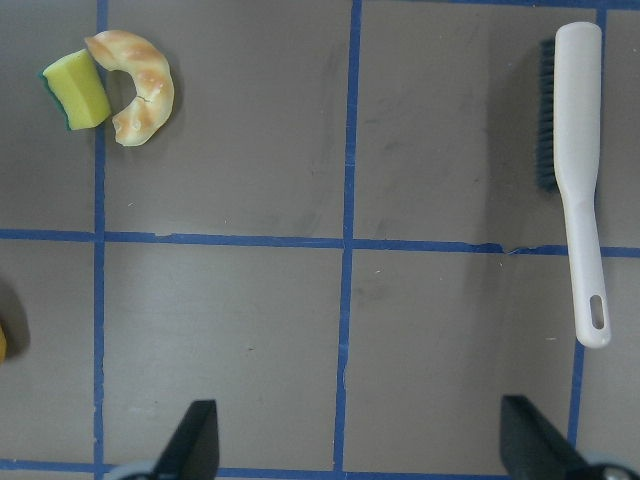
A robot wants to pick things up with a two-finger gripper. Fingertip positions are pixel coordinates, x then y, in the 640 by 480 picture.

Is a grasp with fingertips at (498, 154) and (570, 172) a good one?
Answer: No

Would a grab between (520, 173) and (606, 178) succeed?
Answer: Yes

